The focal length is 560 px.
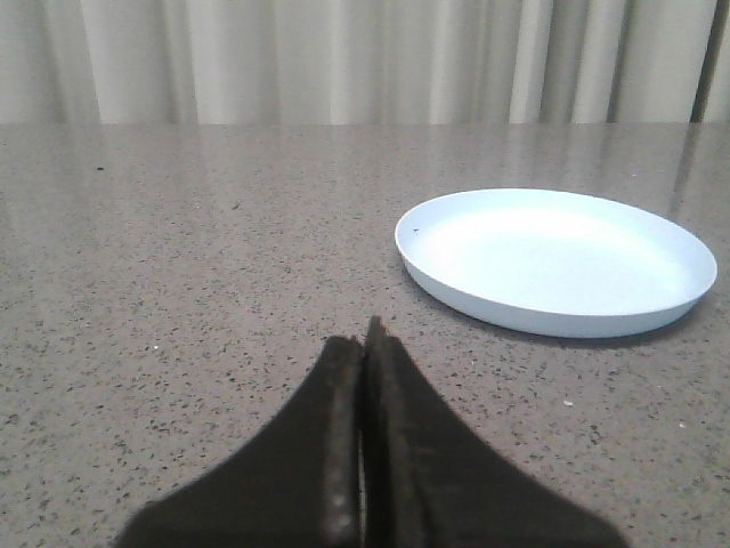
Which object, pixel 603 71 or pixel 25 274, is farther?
pixel 603 71

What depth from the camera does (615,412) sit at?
234 mm

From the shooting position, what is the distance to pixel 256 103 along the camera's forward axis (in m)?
0.75

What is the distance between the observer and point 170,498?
6.2 cm

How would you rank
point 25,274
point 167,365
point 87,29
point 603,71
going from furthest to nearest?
1. point 603,71
2. point 87,29
3. point 25,274
4. point 167,365

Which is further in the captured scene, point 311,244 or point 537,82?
point 537,82

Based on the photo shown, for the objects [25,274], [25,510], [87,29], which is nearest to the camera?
[25,510]

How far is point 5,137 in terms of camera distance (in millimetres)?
679

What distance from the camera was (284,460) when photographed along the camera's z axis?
7.1 cm

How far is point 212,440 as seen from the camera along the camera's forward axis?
0.22 meters

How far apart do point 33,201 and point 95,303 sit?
0.21 m

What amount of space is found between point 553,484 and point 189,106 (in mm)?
686

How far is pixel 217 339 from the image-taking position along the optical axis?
280 mm

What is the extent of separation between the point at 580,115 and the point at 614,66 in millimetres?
73

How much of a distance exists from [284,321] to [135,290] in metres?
0.10

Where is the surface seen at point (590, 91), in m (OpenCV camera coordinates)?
(0.297, -0.207, 0.746)

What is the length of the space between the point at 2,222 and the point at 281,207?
8.19 inches

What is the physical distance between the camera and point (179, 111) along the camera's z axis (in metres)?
0.76

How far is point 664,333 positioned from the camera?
0.942 feet

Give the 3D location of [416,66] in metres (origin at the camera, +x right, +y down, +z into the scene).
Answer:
(0.067, -0.239, 0.737)

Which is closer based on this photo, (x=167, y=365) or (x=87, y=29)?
(x=167, y=365)

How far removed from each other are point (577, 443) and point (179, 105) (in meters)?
0.69

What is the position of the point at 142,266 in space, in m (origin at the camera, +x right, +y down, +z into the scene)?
(-0.142, 0.011, 0.356)
